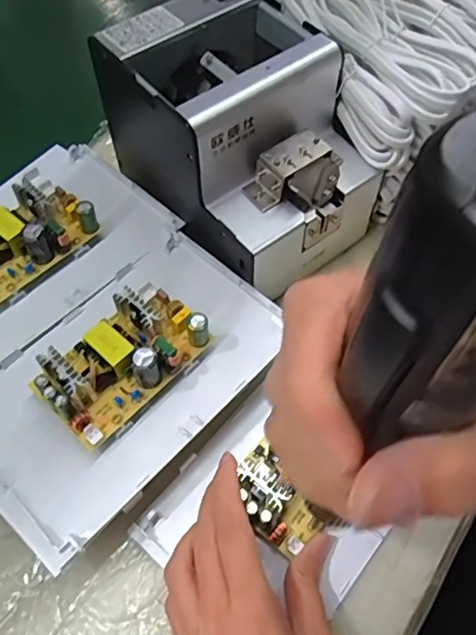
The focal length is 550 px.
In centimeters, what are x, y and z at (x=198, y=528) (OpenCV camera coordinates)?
(-2.2, 11.4, 30.1)

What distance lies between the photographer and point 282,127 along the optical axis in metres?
0.386

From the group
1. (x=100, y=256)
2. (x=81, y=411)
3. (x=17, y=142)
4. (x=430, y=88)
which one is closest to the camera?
(x=81, y=411)

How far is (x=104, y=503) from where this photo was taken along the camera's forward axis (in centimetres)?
30.8

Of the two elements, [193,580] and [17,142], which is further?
[17,142]

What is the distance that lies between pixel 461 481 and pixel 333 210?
0.922ft

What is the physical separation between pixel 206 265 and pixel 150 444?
132 mm

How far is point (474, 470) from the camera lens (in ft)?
0.442

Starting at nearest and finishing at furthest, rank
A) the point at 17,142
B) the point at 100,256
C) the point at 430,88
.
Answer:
the point at 430,88
the point at 100,256
the point at 17,142

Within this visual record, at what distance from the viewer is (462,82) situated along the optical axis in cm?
35.6

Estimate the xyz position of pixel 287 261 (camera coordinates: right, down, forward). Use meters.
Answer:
(0.037, -0.043, 0.423)

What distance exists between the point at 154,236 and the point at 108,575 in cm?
22.6

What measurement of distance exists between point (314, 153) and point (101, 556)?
28.9 centimetres

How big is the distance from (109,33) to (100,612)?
0.360 meters

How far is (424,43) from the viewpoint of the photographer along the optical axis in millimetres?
384

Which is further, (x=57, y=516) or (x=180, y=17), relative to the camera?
(x=180, y=17)

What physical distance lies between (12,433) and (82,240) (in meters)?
0.142

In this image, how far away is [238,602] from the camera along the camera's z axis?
0.882 feet

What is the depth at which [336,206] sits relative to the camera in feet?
1.280

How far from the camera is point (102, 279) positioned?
385 mm

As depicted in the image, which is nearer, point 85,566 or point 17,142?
point 85,566

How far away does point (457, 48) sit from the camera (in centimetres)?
37.8

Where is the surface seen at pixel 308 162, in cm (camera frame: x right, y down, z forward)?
(4.7, -10.4, 37.0)
